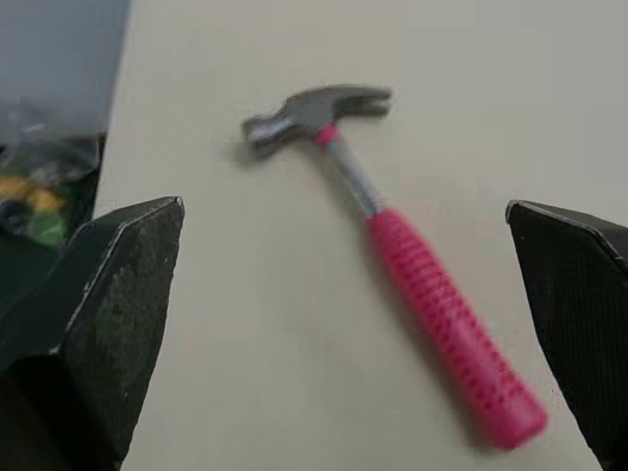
Q: How far back from the lens is pixel 464,334?
A: 176 mm
Q: Could you tell me how far apart pixel 487,407 and the hammer seen at 407,250 really are?
A: 68 mm
Q: Range to pixel 586,288?
A: 71 mm
Q: i need the depth for the hammer seen at 407,250
A: 198 mm
